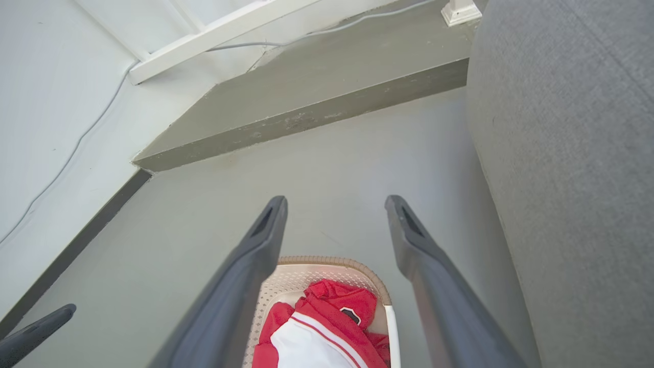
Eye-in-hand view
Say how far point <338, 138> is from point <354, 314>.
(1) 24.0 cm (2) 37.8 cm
2
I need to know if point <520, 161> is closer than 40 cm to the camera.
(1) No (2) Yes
2
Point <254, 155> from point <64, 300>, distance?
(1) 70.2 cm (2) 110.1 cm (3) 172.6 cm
1
